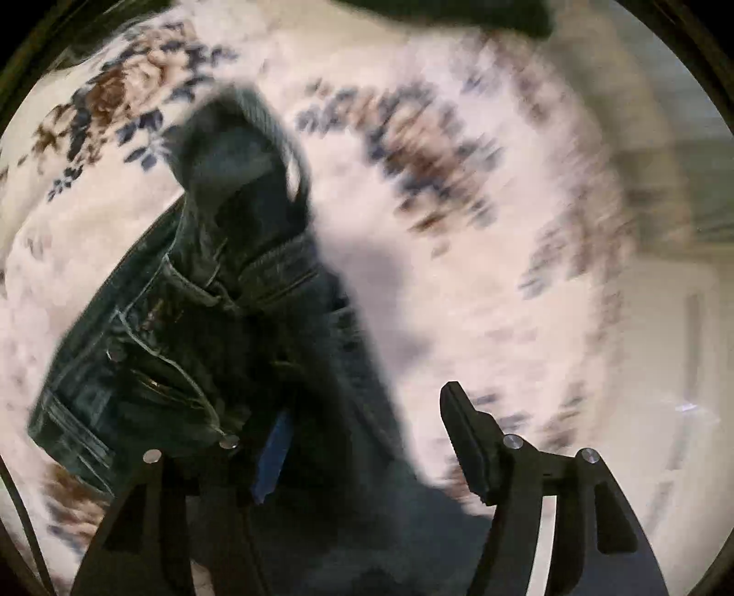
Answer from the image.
is the point at <599, 427> behind the point at <457, 477> depth-wise
Answer yes or no. -> Yes
Which has more distance from the camera: the point at <608, 362> or the point at <330, 91>? Tell me briefly. -> The farther one is the point at <608, 362>.
Need depth of the point at <165, 171> from the camera. Tell me briefly. -> It's about 14.0 cm away.
the depth at the point at <219, 457>? Tell me briefly. -> About 6.3 cm from the camera.
From where this photo was taken, how far away is the point at <378, 185>? Tell me briefly. -> Its depth is about 22.1 cm.
